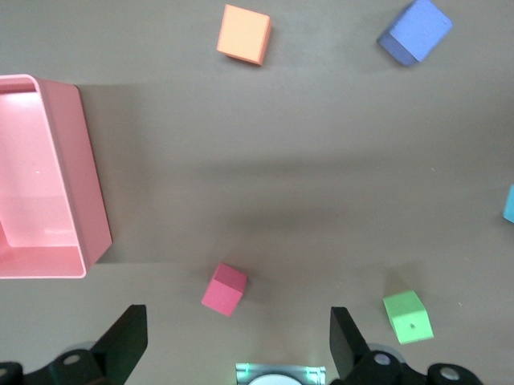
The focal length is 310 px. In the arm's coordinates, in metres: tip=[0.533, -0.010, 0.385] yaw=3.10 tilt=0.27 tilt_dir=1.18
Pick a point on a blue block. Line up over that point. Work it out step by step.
Blue block: pixel (420, 26)
Where the gripper would land: (274, 155)
Offset right in the picture ≈ 0.196 m
Offset up in the picture ≈ 0.185 m
Picture right, in the arm's axes = (cos(yaw), sin(yaw)) = (cos(3.10), sin(3.10)) = (-0.999, 0.042)
Picture up, in the arm's axes = (-sin(yaw), cos(yaw)) = (-0.042, -0.999)
Move = offset right · picture right + offset up · picture up = 0.196 · (-0.999, 0.042) + 0.185 · (-0.042, -0.999) = (-0.204, -0.177) m
Target = tip + move = (0.533, -0.010) + (-0.204, -0.177) = (0.329, -0.187) m
Distance to move = √((-0.204)² + (-0.177)²) = 0.270 m
Lined up before moving (within 0.02 m)? 0.270 ≥ 0.02, so no
